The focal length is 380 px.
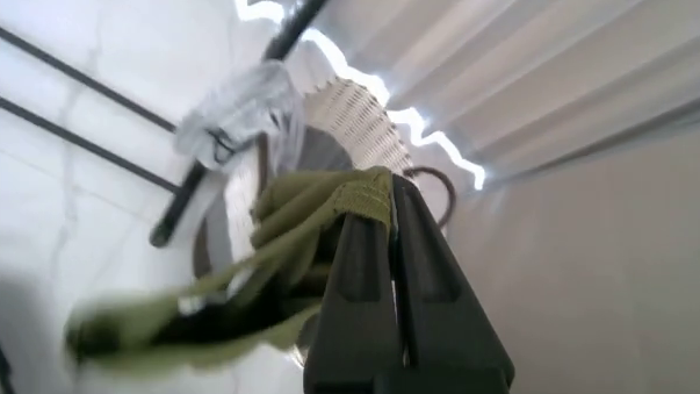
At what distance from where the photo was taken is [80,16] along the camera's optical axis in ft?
2.979

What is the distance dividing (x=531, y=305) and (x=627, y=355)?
263mm

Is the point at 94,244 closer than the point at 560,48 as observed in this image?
Yes

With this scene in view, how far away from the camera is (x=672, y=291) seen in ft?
2.718

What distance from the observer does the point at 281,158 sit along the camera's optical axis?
0.535 meters

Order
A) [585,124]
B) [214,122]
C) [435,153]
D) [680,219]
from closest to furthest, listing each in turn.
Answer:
[214,122]
[680,219]
[585,124]
[435,153]

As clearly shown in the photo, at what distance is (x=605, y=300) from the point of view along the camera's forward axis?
0.927 metres

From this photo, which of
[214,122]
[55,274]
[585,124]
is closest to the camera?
[214,122]

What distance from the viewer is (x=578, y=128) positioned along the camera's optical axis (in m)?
1.357

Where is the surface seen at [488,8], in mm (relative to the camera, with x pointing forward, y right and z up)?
(1085, 404, 550)

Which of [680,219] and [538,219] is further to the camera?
[538,219]

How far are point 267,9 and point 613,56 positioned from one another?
3.607 ft

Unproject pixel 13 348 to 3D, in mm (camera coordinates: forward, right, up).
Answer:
(656, -594, -266)

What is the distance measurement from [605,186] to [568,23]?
0.483 meters

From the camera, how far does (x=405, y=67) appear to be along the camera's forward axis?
52.96 inches

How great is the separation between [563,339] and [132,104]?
1236 millimetres

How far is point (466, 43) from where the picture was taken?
3.869 ft

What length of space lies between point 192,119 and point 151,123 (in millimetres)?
454

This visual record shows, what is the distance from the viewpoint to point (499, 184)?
4.657 ft

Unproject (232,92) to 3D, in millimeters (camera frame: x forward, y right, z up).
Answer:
(504, -158, 141)

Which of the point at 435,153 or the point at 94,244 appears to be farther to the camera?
the point at 435,153

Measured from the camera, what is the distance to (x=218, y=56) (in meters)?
1.102

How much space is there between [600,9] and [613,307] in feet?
2.616
